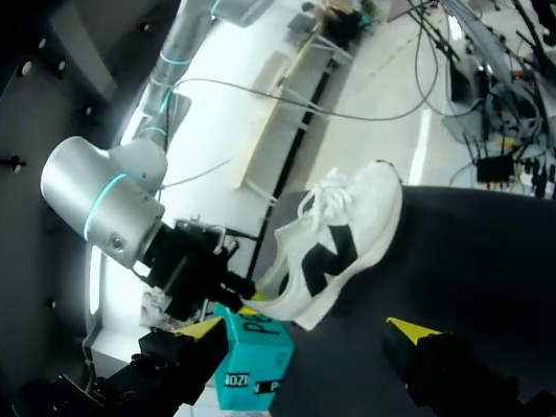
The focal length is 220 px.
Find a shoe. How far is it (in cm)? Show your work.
Pixel: (342, 230)
Opposite edges: (298, 217), (361, 271)
Size in the image = √((361 - 298)² + (271 - 217)²) = 83 px
Actual size ≈ 11.1 cm
Distance from the camera = focal length × actual size / size in the image = 220 × 11.1 / 83 = 29.4 cm
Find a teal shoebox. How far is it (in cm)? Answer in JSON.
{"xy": [249, 376], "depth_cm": 48.1}
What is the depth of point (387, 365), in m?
0.293
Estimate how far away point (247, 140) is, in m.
2.924
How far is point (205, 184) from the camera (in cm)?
278.5
